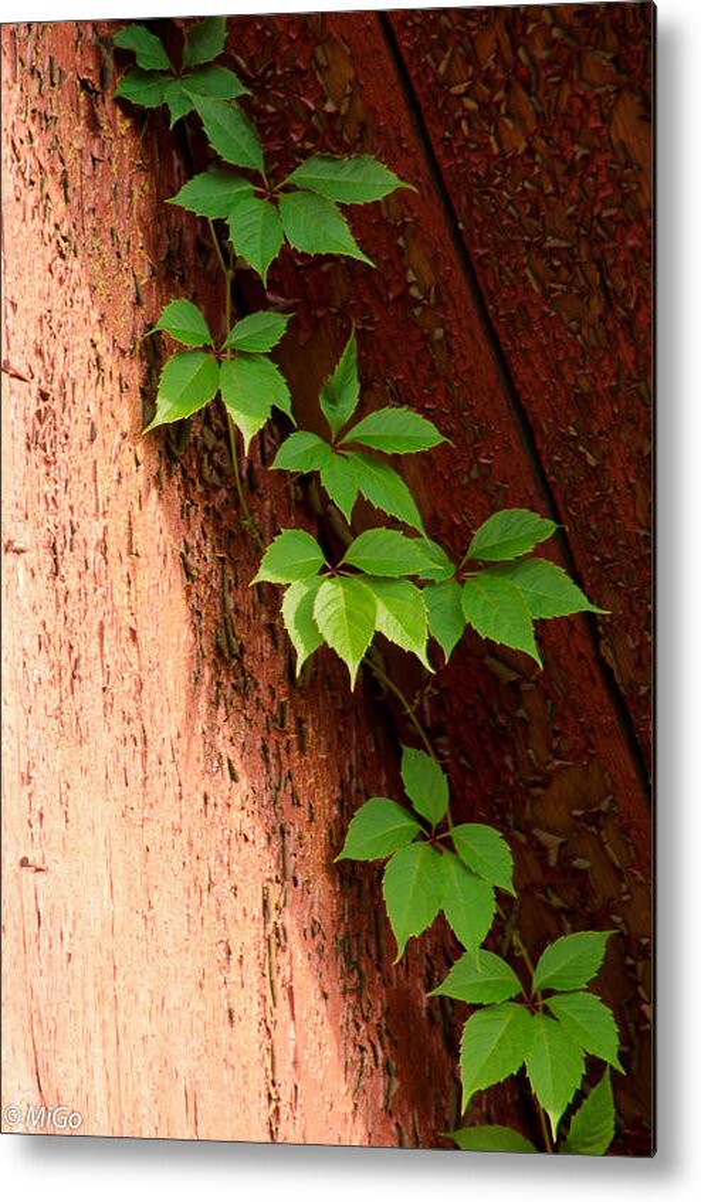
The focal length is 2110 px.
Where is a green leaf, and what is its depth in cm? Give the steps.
Position in the image: (346, 179)
Edge pixels: (290, 175), (409, 185)
Span in the image = sqrt((409 - 290)^2 + (185 - 175)^2) = 119 px
True span ≈ 6.2 cm
Distance = focal length * true span / span in the image = 2110 * 6.2 / 119 = 109.9 cm
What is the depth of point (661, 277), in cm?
109.3
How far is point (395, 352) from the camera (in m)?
1.112
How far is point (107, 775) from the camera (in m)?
1.139
